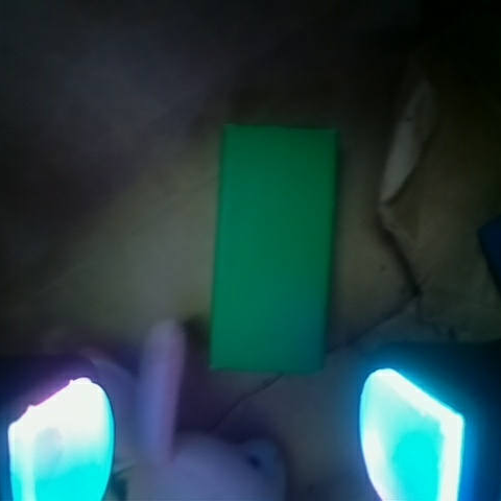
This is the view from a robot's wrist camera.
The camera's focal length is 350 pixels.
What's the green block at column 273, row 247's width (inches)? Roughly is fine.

roughly 1 in

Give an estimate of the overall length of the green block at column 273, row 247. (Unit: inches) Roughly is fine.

roughly 2 in

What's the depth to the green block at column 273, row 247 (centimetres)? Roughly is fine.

roughly 8 cm

